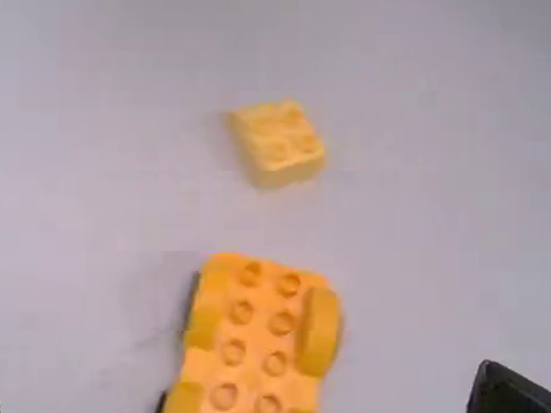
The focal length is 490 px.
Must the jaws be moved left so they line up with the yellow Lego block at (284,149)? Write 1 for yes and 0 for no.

0

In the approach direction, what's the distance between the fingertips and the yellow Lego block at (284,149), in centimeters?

15.2 centimeters.

